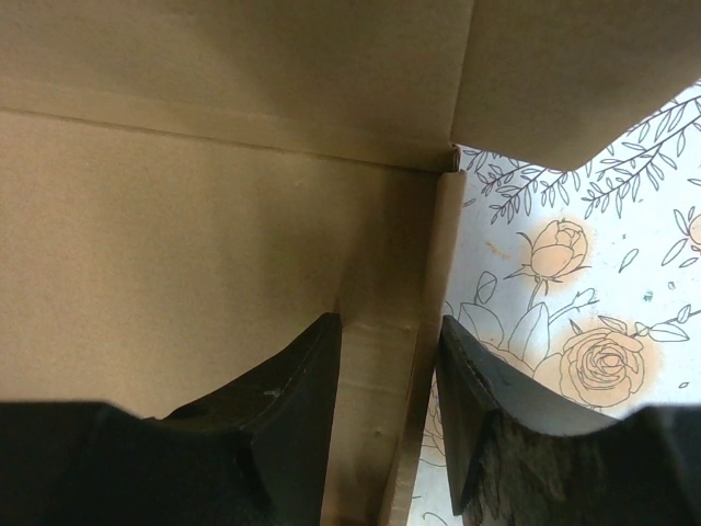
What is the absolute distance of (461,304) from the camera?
0.150m

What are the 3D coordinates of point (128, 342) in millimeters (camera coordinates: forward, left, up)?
(167, 75, -27)

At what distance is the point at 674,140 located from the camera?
0.134 meters

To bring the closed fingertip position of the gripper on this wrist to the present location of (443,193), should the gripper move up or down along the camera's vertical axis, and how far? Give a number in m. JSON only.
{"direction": "up", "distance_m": 0.041}

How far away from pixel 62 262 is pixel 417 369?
0.411 ft

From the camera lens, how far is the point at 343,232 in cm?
15.1

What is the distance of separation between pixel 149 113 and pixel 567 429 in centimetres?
13.8

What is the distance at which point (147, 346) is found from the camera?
0.545ft

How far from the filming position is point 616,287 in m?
0.141

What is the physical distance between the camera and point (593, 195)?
140mm

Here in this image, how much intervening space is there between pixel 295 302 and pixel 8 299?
0.102m

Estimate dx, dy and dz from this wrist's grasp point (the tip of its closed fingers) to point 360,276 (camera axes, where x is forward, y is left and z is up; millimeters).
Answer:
(3, 8, 16)

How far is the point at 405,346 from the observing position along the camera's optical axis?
0.151 metres

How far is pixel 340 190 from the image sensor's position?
15.0 centimetres

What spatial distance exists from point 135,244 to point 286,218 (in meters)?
0.053

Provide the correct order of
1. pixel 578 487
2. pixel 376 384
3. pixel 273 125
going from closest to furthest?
pixel 578 487
pixel 273 125
pixel 376 384

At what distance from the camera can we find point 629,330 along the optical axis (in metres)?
0.141

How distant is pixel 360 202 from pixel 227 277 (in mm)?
51

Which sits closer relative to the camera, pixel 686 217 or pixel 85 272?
pixel 686 217

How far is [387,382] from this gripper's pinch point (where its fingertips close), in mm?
19

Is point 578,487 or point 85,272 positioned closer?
point 578,487

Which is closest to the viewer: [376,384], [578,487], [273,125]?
[578,487]

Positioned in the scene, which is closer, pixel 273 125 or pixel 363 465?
pixel 273 125

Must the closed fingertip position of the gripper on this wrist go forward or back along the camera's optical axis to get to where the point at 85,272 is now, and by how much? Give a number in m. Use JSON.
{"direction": "forward", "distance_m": 0.019}

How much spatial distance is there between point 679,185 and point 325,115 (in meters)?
0.107

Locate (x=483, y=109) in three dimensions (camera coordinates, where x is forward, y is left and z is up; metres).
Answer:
(0.100, -0.029, 0.033)

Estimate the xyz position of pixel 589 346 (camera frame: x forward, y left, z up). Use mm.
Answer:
(144, -76, -27)
